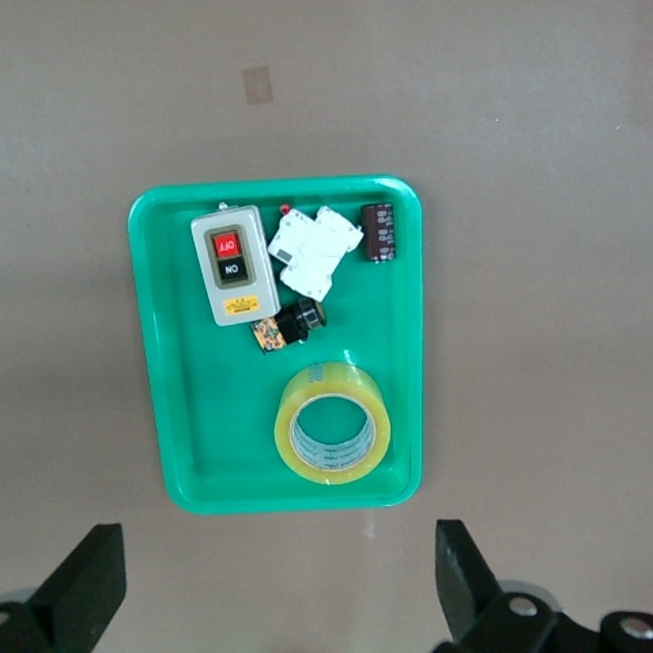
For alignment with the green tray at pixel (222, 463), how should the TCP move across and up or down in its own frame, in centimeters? 9 cm left, 11 cm down
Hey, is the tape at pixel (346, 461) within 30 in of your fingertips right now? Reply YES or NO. YES
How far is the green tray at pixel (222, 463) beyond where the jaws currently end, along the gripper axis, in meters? 0.40 m
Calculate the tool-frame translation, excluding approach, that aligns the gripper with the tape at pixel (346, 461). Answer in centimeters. 4 cm right, 10 cm down
